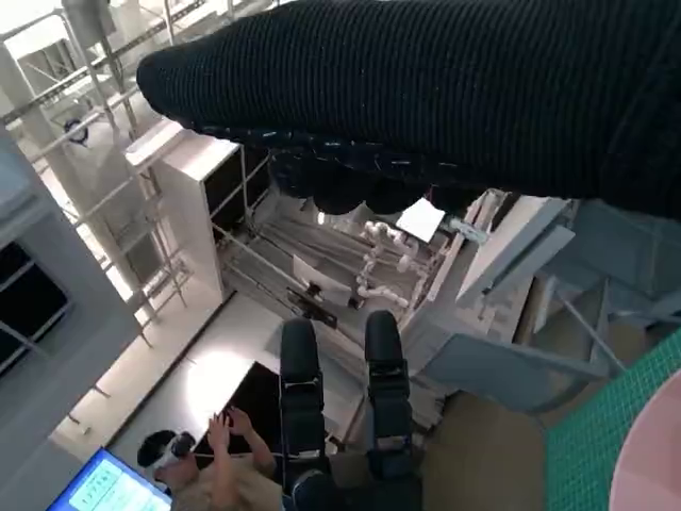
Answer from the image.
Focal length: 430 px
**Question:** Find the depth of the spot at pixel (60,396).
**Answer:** around 2771mm

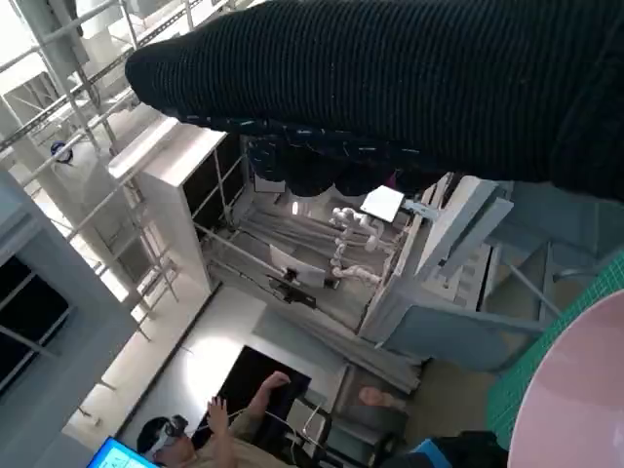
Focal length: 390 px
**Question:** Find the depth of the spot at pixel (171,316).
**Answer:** around 4175mm

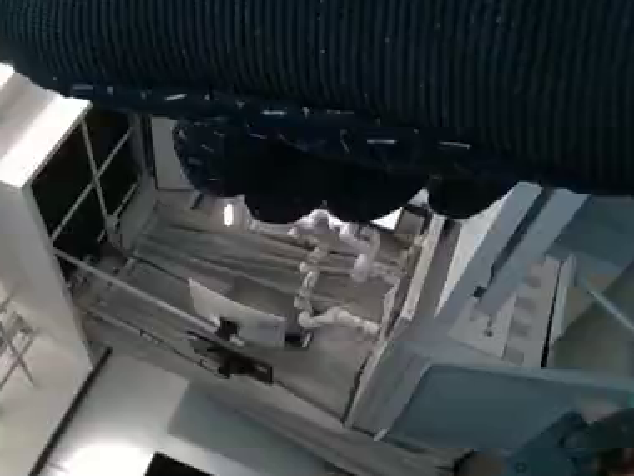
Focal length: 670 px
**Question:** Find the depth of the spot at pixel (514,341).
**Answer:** around 3199mm

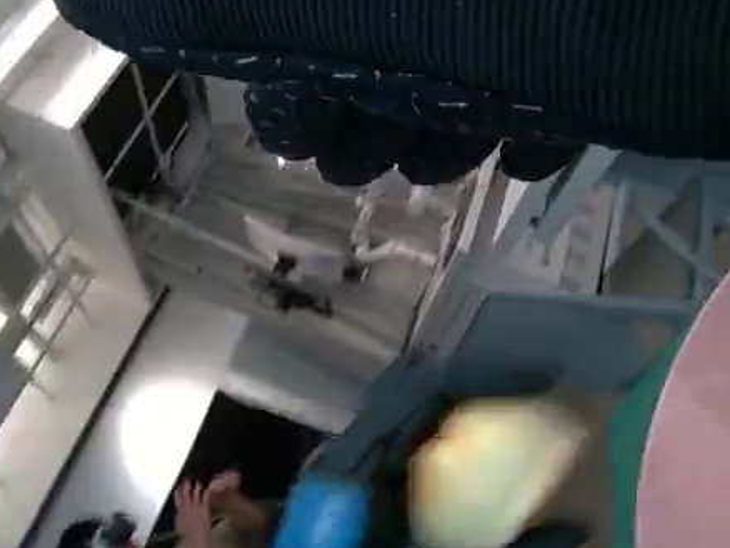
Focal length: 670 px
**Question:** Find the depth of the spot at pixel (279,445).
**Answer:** around 3830mm

